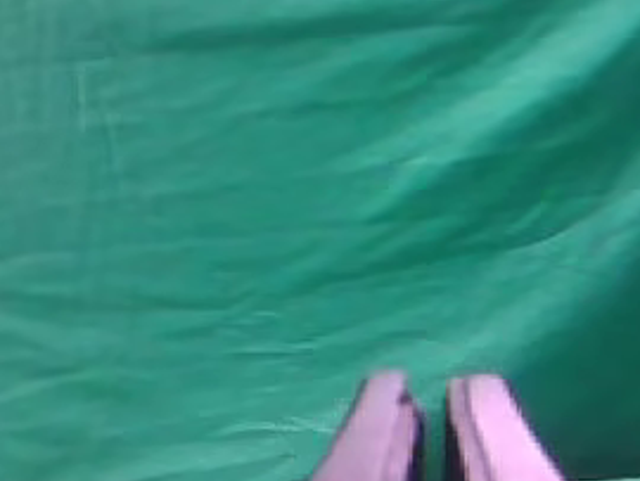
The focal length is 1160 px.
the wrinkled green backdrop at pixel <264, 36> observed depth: 70.9 cm.
